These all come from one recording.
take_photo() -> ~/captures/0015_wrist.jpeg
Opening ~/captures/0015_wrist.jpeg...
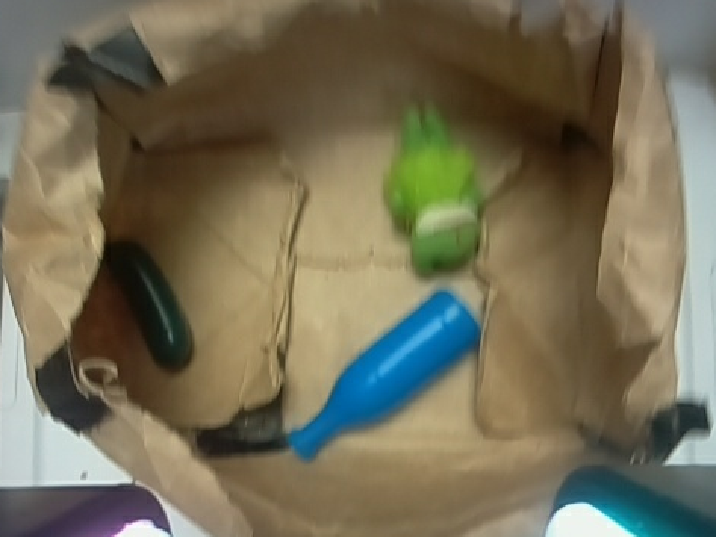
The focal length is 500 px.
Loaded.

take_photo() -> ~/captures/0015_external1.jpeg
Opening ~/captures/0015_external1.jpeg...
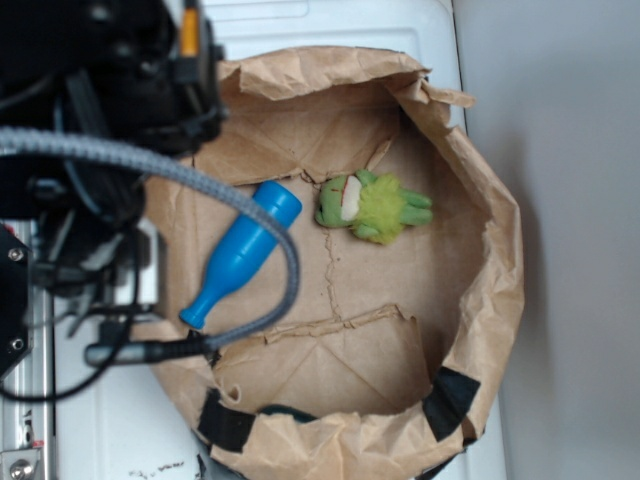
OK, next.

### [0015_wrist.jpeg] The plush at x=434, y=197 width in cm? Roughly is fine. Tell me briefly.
5 cm or so.

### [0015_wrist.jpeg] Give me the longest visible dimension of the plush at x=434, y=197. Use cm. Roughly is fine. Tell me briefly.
Probably 9 cm.

